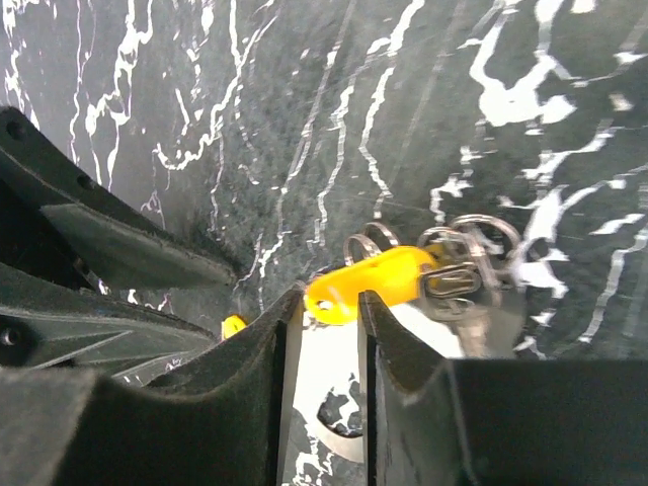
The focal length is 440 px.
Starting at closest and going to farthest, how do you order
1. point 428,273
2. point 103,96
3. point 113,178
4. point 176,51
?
point 428,273
point 176,51
point 103,96
point 113,178

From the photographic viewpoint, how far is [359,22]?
147 millimetres

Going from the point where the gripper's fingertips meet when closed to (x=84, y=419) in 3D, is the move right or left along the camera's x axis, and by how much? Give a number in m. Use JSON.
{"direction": "left", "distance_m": 0.019}

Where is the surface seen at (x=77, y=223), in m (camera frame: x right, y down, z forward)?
(-0.110, -0.009, 0.202)

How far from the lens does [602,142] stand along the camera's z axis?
0.11 meters

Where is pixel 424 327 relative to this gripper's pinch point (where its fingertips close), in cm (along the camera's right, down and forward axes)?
(3.7, 1.3, 1.6)

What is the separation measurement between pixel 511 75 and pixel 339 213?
0.08m

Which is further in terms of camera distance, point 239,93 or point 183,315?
point 183,315

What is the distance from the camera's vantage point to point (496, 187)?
0.13 meters

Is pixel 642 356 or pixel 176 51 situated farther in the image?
pixel 176 51

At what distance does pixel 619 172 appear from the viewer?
0.366 feet

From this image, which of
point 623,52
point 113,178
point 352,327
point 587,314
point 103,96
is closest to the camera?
point 623,52

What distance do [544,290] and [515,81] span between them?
0.06m

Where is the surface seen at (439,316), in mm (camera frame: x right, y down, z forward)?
(42, 27, 156)

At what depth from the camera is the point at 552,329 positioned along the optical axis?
135 millimetres

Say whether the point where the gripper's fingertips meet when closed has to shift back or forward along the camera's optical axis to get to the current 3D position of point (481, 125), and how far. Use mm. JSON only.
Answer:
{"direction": "back", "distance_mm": 18}

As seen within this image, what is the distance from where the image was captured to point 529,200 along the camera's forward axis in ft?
0.42

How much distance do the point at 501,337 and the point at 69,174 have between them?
0.632ft

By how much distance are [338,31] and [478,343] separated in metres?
0.12

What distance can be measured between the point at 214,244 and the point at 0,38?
24.6 cm

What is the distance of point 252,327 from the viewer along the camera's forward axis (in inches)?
4.28

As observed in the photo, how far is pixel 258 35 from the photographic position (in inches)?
6.93

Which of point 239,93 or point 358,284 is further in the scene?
point 239,93

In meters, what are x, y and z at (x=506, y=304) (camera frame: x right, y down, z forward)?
(0.061, 0.020, 0.142)

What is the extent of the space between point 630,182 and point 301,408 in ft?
0.60

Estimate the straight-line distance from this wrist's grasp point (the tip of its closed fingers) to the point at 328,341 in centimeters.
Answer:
5.8

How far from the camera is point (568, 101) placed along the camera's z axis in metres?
0.12
